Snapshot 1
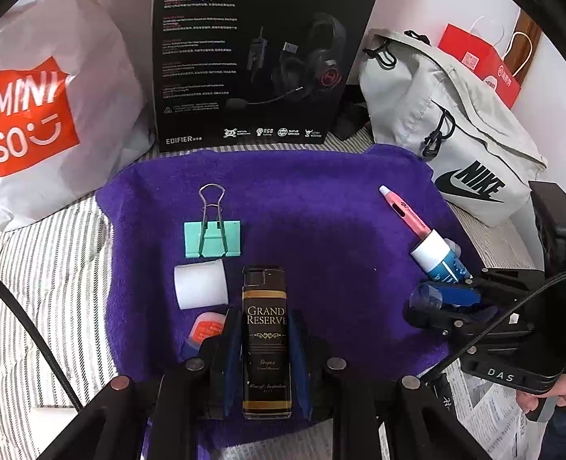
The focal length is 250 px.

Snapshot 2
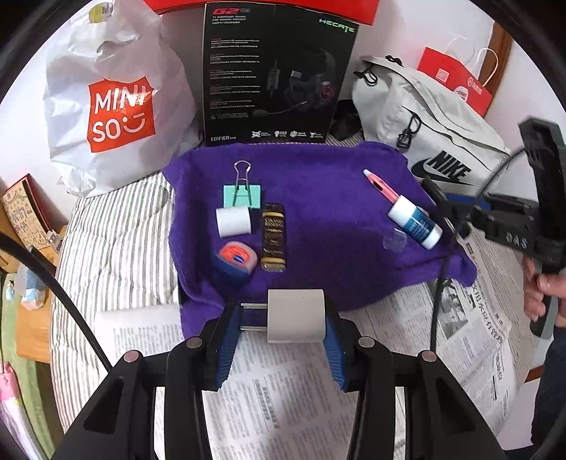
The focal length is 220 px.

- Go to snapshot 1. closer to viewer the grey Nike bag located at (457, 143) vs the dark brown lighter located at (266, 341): dark brown lighter
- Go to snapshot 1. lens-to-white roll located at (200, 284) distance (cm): 13.9
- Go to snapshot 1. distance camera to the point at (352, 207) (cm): 24.8
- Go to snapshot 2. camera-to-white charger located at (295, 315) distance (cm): 10.0
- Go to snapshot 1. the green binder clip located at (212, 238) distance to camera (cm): 17.5
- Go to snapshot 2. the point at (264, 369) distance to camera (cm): 16.1
